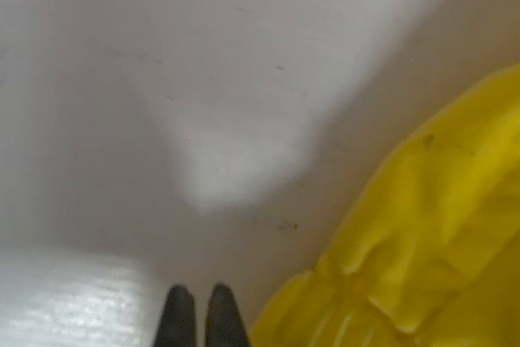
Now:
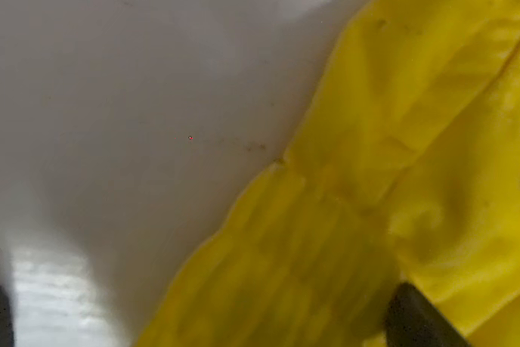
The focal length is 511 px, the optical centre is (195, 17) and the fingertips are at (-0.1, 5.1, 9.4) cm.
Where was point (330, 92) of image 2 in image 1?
[373, 201]
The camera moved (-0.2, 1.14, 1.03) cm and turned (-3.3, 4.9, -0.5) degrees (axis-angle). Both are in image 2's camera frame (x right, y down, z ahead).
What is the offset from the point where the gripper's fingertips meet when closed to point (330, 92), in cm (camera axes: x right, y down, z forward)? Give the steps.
Match in image 1: (373, 201)
Lens distortion: small, but non-square pixels can throw off triangulation
Depth: about 10.2 cm
Right of the camera = (x - centre x) * depth / focal length = (330 - 195) * 10.2 / 511 = 2.7 cm
Down from the camera = (y - centre y) * depth / focal length = (92 - 17) * 10.2 / 511 = 1.5 cm
Offset = (right, down, depth) - fingertips = (2.7, 1.5, 10.2) - (-0.1, 5.1, 9.4) = (2.8, -3.6, 0.8) cm
Is that point where the fingertips would close? no
